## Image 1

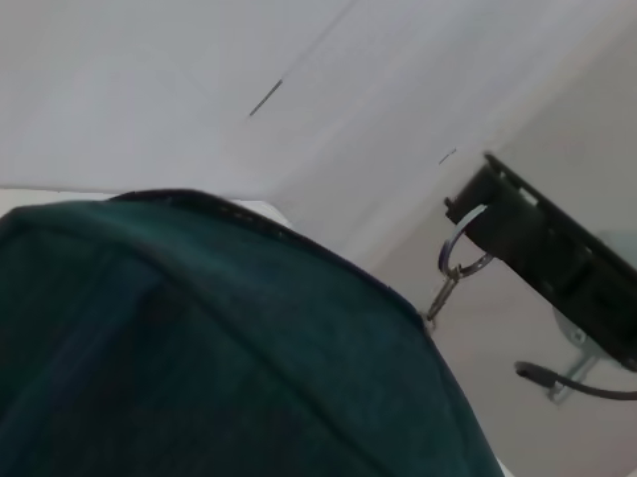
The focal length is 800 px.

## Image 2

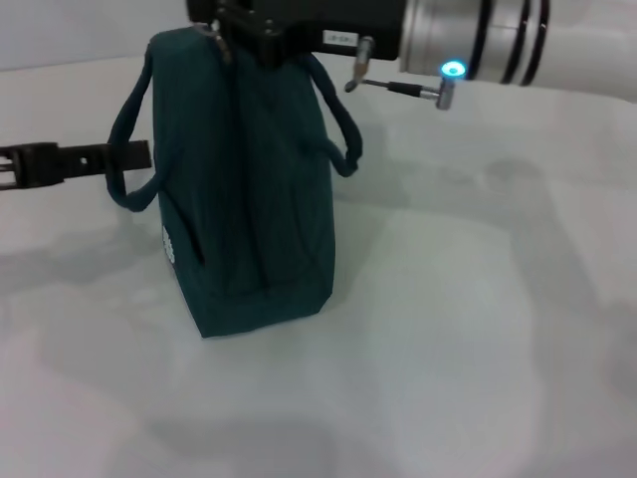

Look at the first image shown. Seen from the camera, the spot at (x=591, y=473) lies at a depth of 166 centimeters.
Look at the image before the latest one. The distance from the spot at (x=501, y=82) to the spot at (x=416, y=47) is 41 centimeters.
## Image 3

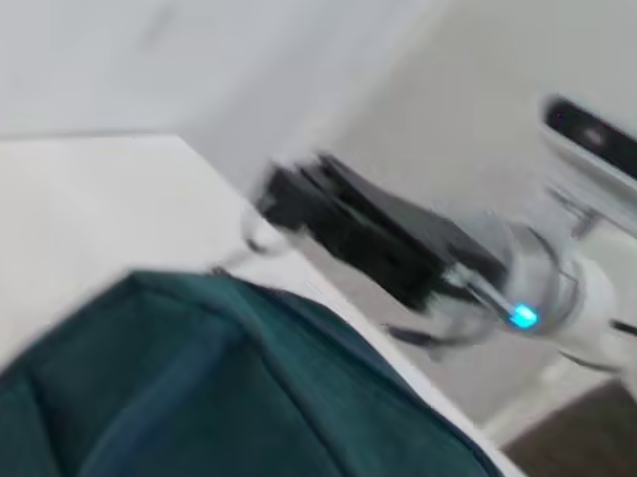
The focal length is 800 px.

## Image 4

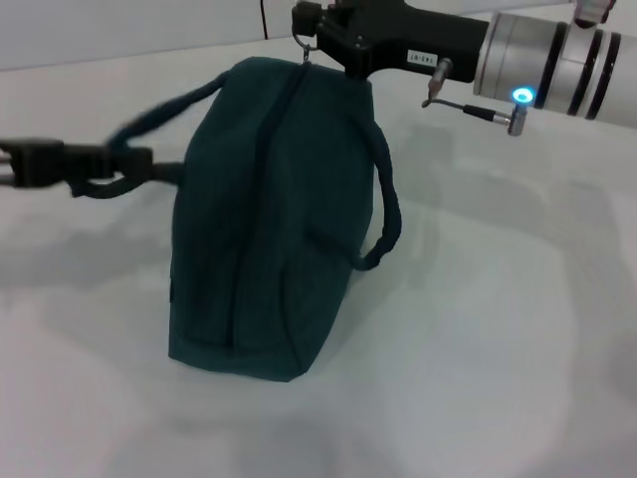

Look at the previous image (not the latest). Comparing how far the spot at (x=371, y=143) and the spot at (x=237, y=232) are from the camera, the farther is the spot at (x=371, y=143).
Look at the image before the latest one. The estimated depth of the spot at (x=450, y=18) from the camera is 163 centimeters.
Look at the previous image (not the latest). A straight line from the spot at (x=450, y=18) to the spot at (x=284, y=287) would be 99 centimeters long.
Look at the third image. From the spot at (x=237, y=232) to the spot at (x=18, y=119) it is 28 centimeters.
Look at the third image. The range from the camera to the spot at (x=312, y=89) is 127 centimeters.
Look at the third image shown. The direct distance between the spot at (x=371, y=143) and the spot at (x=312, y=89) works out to 45 centimeters.
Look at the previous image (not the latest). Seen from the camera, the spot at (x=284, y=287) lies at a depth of 82 centimeters.
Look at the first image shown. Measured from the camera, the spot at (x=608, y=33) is 152 centimeters away.
